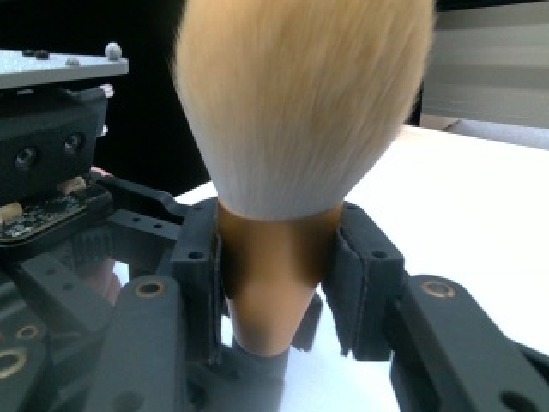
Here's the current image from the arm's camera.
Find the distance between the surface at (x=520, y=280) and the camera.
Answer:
approximately 272 mm
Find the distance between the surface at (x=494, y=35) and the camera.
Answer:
approximately 1326 mm
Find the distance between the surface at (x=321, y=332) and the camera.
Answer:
approximately 261 mm
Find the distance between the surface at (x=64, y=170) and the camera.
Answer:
approximately 148 mm
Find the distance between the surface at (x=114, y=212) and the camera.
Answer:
approximately 175 mm
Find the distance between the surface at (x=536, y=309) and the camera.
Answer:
approximately 251 mm
